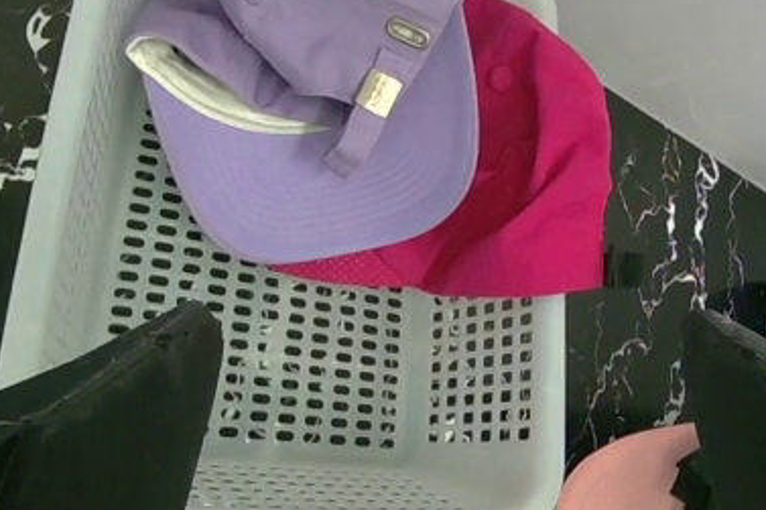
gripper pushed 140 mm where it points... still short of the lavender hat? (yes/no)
Yes

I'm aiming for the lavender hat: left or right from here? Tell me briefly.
Measured against the claw, the lavender hat lies left.

